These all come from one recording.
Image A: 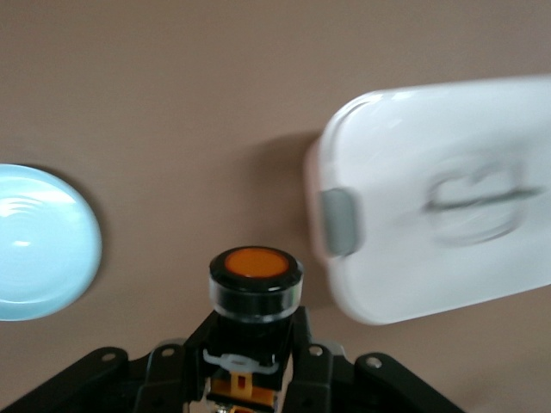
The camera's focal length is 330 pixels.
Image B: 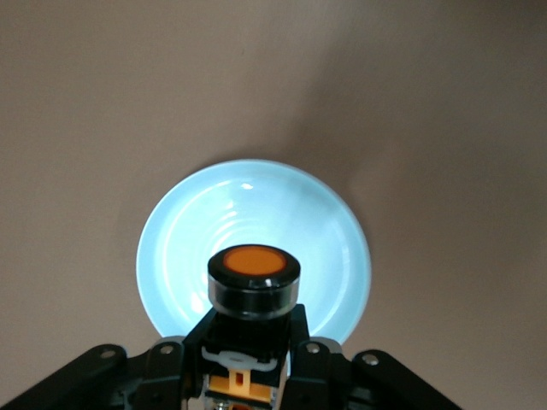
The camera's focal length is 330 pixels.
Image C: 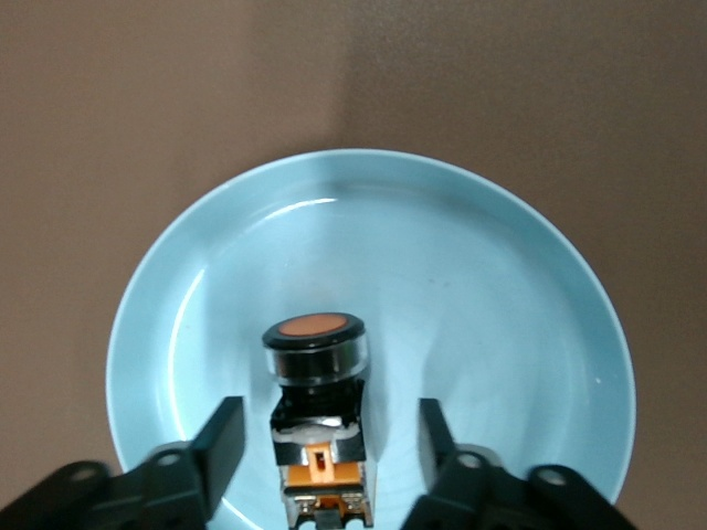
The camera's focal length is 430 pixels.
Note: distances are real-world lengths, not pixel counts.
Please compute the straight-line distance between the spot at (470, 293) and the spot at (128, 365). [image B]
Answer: 0.27 m
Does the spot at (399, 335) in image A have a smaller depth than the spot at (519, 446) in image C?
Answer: no
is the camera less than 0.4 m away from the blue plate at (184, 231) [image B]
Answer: yes
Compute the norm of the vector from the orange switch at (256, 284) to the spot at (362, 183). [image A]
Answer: 0.22 m
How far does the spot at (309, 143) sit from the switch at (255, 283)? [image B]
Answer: 0.16 m
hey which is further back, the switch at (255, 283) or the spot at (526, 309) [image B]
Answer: the spot at (526, 309)
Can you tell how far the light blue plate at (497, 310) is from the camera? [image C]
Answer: 0.15 m
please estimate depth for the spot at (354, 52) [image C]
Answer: 0.15 m
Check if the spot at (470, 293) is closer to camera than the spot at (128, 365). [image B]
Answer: no
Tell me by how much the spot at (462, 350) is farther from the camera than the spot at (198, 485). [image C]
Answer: 0.06 m
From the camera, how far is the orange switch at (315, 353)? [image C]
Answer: 0.13 m
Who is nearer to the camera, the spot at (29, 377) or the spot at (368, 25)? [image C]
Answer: the spot at (368, 25)
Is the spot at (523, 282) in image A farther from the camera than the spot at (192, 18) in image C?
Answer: yes
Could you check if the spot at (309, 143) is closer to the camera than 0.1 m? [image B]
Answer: no
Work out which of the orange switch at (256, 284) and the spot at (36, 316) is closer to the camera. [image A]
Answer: the orange switch at (256, 284)
